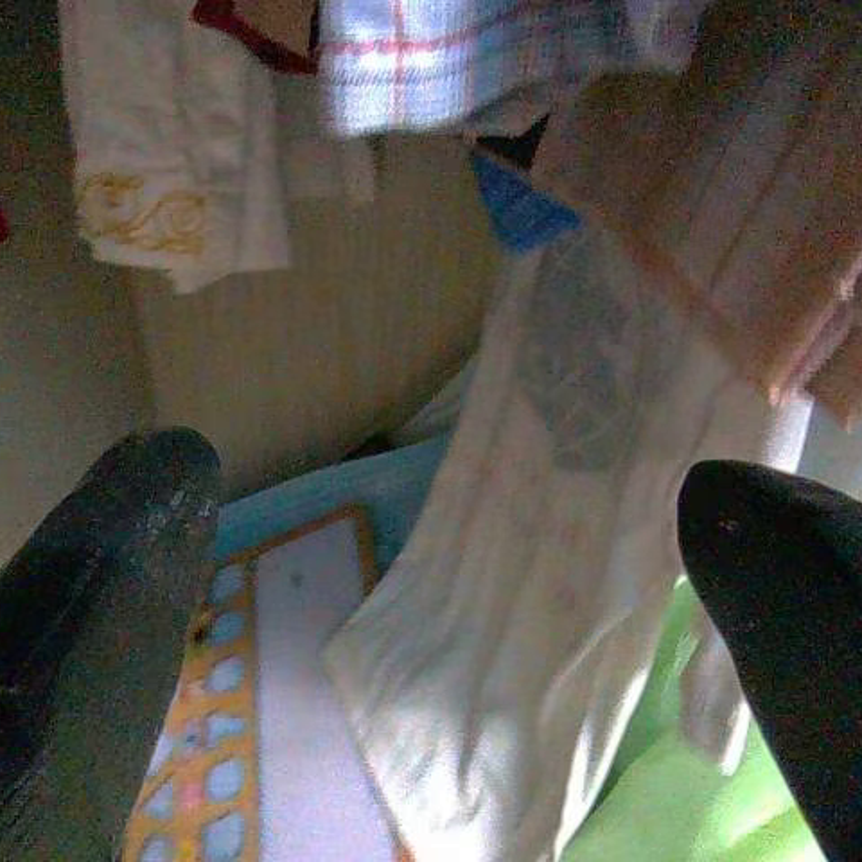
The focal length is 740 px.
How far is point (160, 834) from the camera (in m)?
0.519
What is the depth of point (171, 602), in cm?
8.1
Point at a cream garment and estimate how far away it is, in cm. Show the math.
Pixel: (169, 99)
Edges: (76, 150), (274, 131)
Apparent size = √((274 - 76)² + (150 - 131)²) = 199 px
True size ≈ 9.6 cm
Depth = focal length × true size / apparent size = 740 × 9.6 / 199 = 35.7 cm
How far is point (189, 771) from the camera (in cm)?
53.8
